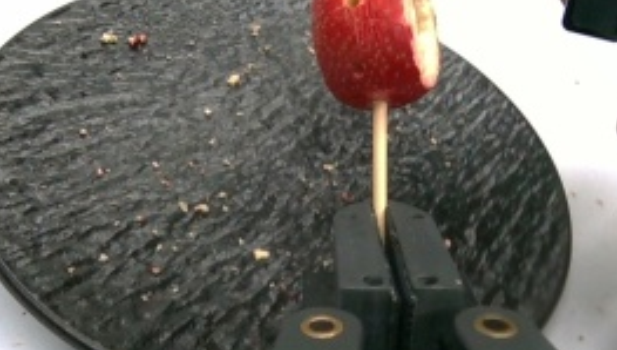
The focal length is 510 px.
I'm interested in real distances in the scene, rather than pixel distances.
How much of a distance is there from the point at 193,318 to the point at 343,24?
0.08 m

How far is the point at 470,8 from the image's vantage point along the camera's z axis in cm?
35.1

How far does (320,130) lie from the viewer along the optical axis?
20.8 centimetres

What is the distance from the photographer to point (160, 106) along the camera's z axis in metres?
0.19

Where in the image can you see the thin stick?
(378, 175)

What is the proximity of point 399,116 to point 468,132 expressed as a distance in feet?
0.10

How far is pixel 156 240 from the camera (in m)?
0.15

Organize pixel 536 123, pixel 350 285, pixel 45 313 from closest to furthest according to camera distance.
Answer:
pixel 350 285 < pixel 45 313 < pixel 536 123

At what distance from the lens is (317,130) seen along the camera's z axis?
208 mm

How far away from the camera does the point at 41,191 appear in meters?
0.15

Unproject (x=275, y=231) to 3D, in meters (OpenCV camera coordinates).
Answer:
(-0.011, 0.019, 0.166)

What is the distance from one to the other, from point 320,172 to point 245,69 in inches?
2.48

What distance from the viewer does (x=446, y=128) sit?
0.22 m

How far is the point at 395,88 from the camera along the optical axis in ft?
0.32

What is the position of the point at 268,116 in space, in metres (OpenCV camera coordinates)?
(-0.016, -0.023, 0.207)

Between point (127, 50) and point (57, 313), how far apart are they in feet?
0.40

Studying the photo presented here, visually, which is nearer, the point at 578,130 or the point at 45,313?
the point at 45,313

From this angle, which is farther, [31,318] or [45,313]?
[31,318]
